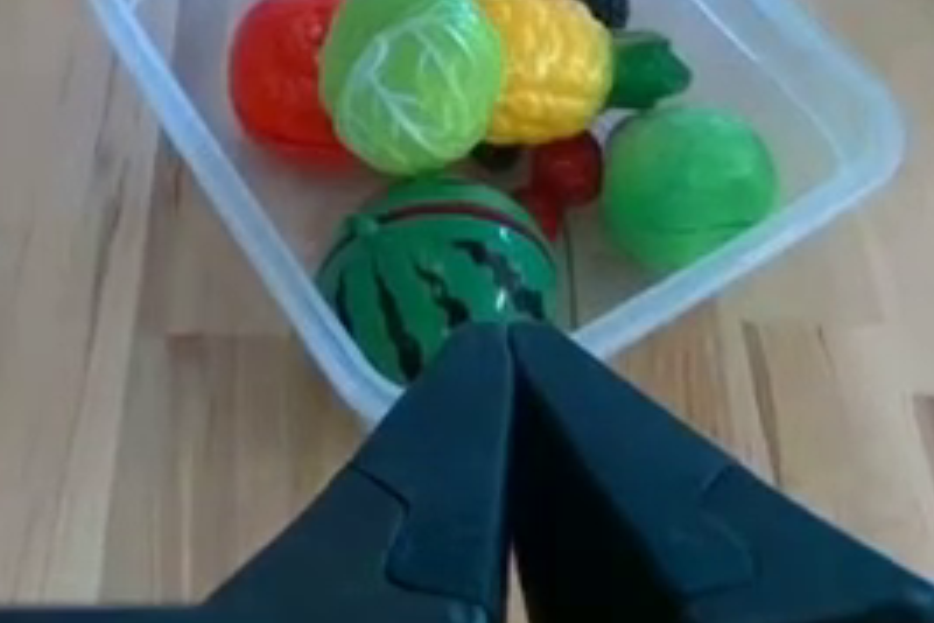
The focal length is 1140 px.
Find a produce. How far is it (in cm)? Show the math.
Location: (414, 54)
Endpoints: (329, 32), (488, 112)
Size in the image = sqrt((488 - 329)**2 + (112 - 32)**2) = 178 px
Physical size ~ 4.7 cm
Depth = focal length * physical size / size in the image = 1140 * 4.7 / 178 = 30.1 cm
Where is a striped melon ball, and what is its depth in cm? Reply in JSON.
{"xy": [439, 264], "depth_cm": 27.5}
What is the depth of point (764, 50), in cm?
34.1
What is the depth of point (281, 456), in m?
0.312
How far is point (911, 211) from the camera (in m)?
0.389
